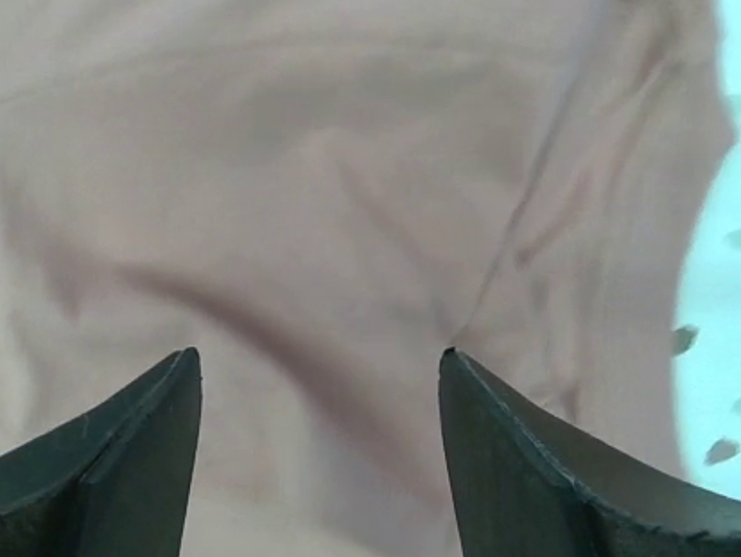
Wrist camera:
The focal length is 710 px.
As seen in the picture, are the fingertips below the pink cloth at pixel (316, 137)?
yes

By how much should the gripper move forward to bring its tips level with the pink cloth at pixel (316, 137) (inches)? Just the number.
3.7

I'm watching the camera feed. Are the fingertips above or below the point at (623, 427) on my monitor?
above

